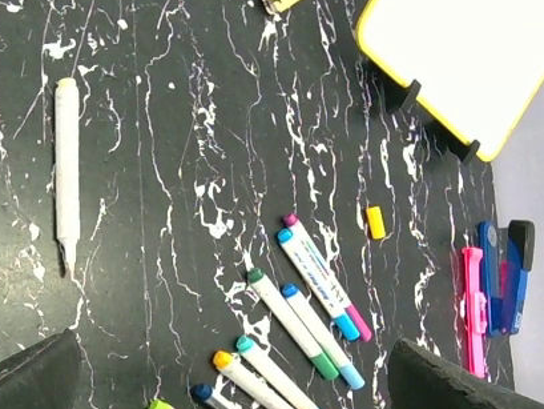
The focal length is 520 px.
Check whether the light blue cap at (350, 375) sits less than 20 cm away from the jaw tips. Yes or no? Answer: no
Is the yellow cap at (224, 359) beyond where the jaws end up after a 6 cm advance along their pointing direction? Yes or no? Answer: yes
